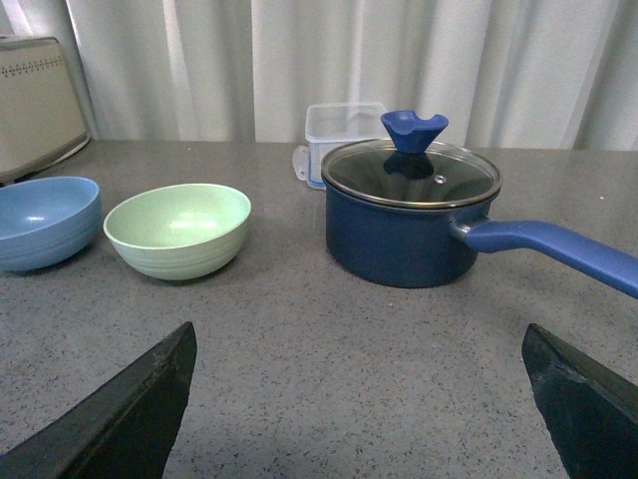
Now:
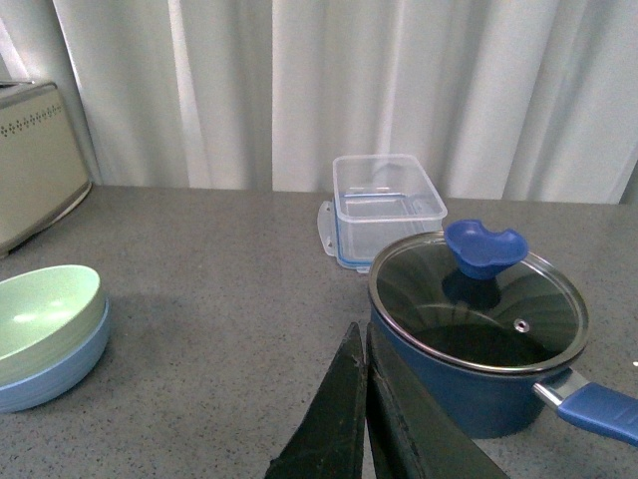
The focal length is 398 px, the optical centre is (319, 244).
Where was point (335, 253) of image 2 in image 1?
[306, 178]
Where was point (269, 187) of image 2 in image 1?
[252, 139]
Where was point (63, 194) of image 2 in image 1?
[63, 139]
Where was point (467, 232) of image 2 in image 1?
[401, 118]
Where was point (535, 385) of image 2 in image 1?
[452, 224]
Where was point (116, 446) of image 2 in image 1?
[107, 294]
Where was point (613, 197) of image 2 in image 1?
[566, 142]
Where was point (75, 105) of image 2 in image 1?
[74, 60]
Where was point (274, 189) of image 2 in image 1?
[257, 140]
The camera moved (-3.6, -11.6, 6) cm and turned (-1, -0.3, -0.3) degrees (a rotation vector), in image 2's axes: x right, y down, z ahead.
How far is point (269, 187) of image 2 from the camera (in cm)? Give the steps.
Same point in image 1: (252, 139)
Lens distortion: small
Without the rotation = (252, 139) rotated by (1, 0.3, 0.3) degrees = (254, 131)
Shift in y = 131 - 187 = -56 px
Pixels from centre = 131 - 244 = -113 px
Depth = (focal length × move down - pixels from centre × move ahead) / shift = (398 × (-11.6) - (-113) × 6) / (-56) = (-4616.8 - (-678)) / (-56) = -3938.8 / (-56) = 70.3 cm
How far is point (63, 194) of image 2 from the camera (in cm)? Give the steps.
Same point in image 1: (63, 139)
Lens distortion: small
Without the rotation = (63, 139) rotated by (1, 0.3, 0.3) degrees = (65, 131)
Shift in y = 131 - 194 = -63 px
Pixels from centre = 131 - 244 = -113 px
Depth = (focal length × move down - pixels from centre × move ahead) / shift = (398 × (-11.6) - (-113) × 6) / (-63) = (-4616.8 - (-678)) / (-63) = -3938.8 / (-63) = 62.5 cm
